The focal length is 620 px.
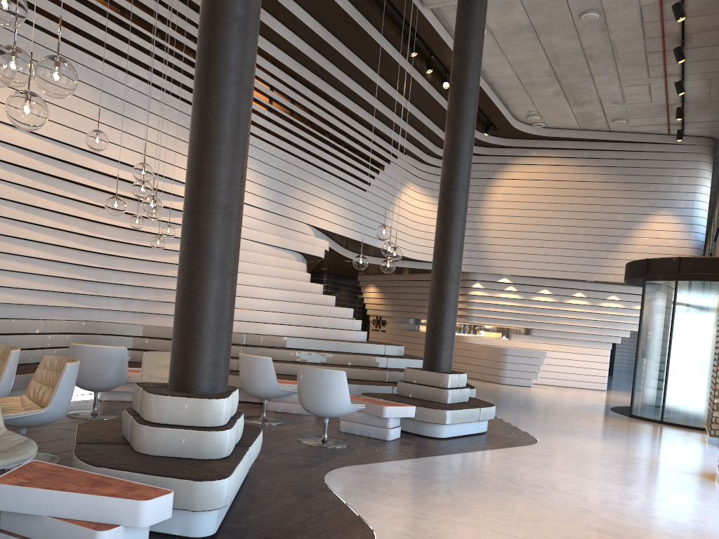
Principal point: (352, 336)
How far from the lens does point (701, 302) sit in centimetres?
993

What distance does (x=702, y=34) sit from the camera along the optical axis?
9555 millimetres

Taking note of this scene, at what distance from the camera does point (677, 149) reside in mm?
14186

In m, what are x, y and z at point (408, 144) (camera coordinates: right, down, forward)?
(1.27, -4.35, 14.05)

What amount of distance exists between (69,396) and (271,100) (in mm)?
6906

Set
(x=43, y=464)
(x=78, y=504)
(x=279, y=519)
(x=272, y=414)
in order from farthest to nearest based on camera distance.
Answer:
(x=272, y=414), (x=279, y=519), (x=43, y=464), (x=78, y=504)

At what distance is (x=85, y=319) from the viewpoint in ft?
27.2

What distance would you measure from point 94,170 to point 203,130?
4.10 meters

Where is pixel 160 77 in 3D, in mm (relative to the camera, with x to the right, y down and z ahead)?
(-2421, -3268, 7810)

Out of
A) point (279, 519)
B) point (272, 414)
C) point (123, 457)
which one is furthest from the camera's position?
point (272, 414)

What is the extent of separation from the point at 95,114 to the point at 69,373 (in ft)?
12.7

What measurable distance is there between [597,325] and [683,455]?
9043mm

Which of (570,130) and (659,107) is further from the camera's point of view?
(570,130)

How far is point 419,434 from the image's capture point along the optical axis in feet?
23.4

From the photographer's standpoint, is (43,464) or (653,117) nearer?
(43,464)

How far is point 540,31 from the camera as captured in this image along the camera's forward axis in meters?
9.96

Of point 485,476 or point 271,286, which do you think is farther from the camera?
point 271,286

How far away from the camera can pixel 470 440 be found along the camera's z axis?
7131 millimetres

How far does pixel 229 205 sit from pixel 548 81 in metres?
10.0

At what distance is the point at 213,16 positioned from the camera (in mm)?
3770

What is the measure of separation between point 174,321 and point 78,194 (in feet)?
13.6

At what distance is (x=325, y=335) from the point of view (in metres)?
9.71

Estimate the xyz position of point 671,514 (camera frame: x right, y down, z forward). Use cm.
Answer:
(243, 136, 471)
